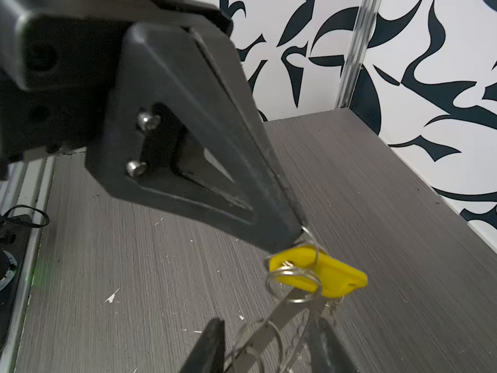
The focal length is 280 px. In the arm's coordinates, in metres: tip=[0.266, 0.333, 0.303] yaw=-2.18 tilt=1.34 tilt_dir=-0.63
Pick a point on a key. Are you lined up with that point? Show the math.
Key: pixel (324, 272)
Where the gripper would land if lowered straight down: (266, 330)
Gap right in the picture ≈ 0.021 m
Gap up in the picture ≈ 0.017 m
Picture right, in the arm's axes = (cos(yaw), sin(yaw)) = (cos(-2.18), sin(-2.18)) = (-0.572, -0.820)
Picture up, in the arm's axes = (-sin(yaw), cos(yaw)) = (0.820, -0.572)
Move = gap right · picture right + gap up · picture up = 0.021 · (-0.572, -0.820) + 0.017 · (0.820, -0.572) = (0.002, -0.027) m
New position = tip + move = (0.266, 0.333) + (0.002, -0.027) = (0.268, 0.306) m
Length of the move = √(0.002² + (-0.027)²) = 0.027 m
Lined up (within 0.02 m)? 0.027 ≥ 0.02, so no
